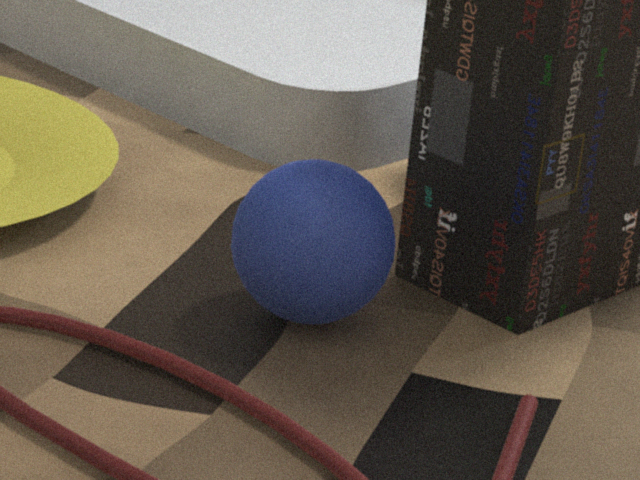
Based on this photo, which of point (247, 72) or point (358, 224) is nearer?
point (358, 224)

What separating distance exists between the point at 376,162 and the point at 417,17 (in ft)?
0.72

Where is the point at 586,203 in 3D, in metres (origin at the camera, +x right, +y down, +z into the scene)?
(0.094, -0.013, 0.644)

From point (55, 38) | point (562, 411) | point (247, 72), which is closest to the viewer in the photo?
point (562, 411)

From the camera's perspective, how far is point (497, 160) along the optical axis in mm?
630

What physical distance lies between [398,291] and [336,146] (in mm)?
115

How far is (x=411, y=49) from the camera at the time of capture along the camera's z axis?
926mm

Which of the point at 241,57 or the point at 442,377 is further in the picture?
the point at 241,57

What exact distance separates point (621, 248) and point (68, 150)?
0.737 feet

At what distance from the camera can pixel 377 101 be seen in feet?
2.51

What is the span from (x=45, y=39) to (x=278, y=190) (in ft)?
0.94

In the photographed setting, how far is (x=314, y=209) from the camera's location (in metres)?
0.60

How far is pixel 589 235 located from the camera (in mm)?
652

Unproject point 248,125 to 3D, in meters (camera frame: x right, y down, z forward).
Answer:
(-0.030, -0.049, 0.774)

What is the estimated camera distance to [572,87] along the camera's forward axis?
61.2cm

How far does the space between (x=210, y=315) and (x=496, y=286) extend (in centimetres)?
10.1

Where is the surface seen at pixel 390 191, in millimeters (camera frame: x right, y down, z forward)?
(29, -20, 756)

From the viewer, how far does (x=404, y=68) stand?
2.943 feet

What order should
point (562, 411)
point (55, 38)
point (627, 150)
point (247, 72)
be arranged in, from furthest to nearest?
point (55, 38) > point (247, 72) > point (627, 150) > point (562, 411)

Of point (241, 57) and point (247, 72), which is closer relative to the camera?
point (247, 72)

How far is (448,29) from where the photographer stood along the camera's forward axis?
2.076 ft

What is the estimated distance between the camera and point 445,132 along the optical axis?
0.65 metres

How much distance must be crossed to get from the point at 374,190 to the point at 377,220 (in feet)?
0.04
